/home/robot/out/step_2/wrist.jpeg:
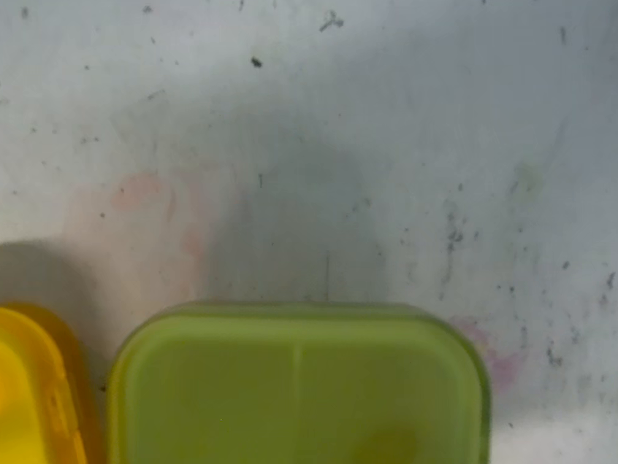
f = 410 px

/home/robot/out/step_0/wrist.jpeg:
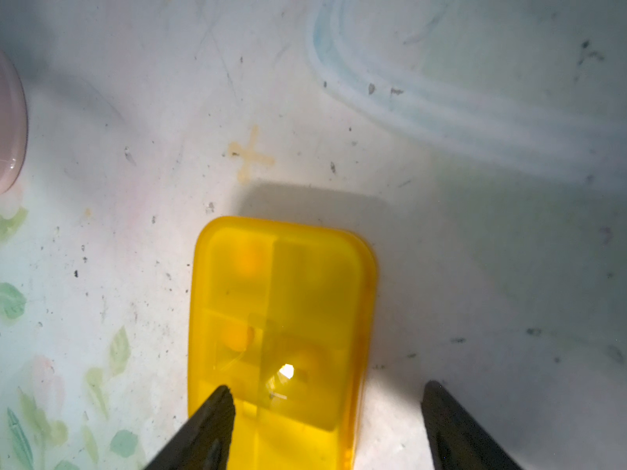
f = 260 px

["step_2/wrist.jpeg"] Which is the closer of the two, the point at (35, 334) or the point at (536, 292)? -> the point at (35, 334)
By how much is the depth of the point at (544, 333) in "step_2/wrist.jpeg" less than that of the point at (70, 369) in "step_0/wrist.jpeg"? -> 5.5 centimeters
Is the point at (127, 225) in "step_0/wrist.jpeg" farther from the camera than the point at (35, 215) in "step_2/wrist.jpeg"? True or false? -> true
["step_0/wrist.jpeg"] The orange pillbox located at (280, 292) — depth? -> about 10.2 centimeters
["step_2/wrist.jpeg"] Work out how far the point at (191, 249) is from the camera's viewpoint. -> about 10.8 centimeters
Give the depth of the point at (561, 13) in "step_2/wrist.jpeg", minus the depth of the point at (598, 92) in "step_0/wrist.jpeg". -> 4.2 centimeters
